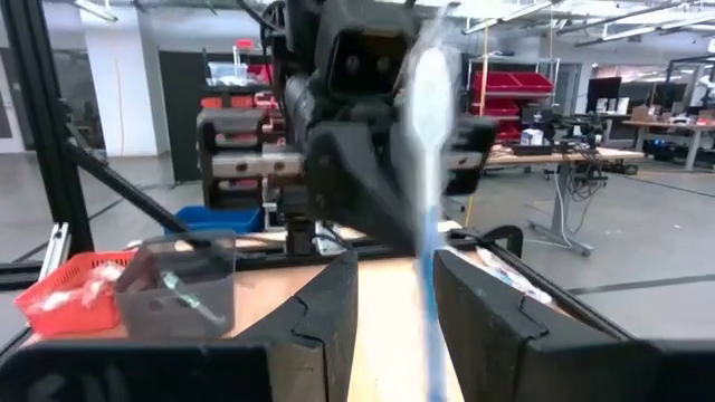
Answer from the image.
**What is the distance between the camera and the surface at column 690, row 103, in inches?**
189

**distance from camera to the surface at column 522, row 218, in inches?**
130

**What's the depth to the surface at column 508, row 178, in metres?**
4.91

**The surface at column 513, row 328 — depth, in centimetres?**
6

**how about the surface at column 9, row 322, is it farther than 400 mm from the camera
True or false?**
True.

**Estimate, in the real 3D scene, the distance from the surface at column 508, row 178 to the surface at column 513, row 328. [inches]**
207

